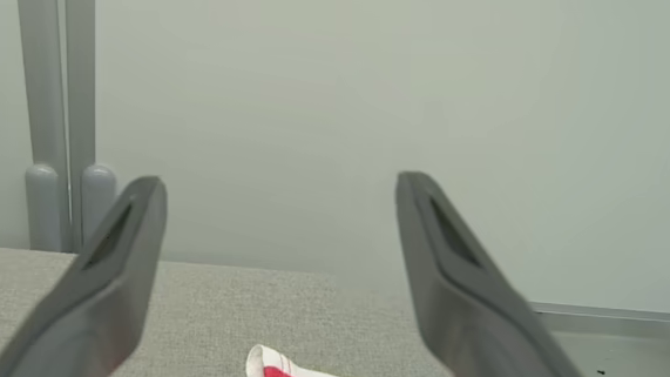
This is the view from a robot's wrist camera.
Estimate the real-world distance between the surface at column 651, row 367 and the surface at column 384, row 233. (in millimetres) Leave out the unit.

477

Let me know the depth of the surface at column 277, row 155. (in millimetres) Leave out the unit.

726

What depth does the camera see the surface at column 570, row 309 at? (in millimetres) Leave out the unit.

1017

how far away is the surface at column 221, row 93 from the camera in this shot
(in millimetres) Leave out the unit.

659

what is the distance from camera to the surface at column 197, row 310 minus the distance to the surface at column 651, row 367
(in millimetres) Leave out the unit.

-565

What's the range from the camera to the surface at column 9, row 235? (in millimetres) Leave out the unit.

711

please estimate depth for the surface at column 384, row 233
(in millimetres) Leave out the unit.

836

